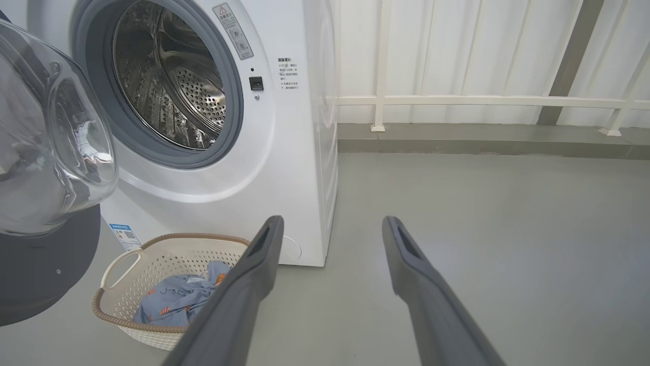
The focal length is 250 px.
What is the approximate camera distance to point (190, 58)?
0.672 m

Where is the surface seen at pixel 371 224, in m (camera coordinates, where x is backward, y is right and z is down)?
(-0.777, 0.150, 0.132)

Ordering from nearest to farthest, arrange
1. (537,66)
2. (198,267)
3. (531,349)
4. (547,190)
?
(531,349) → (198,267) → (547,190) → (537,66)

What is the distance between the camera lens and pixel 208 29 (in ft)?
1.256

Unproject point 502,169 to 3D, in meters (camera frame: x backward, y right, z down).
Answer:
(-1.011, 0.736, -0.052)

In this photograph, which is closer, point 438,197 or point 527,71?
point 438,197

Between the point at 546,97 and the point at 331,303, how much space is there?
4.238 feet

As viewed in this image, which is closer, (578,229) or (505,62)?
(578,229)

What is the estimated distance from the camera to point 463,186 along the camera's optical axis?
920 millimetres

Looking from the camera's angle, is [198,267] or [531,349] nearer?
[531,349]

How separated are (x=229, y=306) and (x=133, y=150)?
0.610m

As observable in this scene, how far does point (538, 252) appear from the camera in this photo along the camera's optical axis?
638mm

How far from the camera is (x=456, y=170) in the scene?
1021 mm

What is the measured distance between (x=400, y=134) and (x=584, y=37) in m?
0.817

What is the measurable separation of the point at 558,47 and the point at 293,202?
1.305 meters

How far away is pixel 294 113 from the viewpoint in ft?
1.370

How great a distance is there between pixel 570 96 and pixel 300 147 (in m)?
1.365

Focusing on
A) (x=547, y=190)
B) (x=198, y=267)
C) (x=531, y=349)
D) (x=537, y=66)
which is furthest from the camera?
(x=537, y=66)

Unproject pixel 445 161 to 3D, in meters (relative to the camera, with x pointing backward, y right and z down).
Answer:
(-1.089, 0.535, -0.087)

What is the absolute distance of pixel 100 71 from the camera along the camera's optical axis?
0.471 m

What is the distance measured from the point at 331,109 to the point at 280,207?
28.8 centimetres

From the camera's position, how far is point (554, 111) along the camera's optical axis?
1182 millimetres

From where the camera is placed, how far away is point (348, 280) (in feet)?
1.993
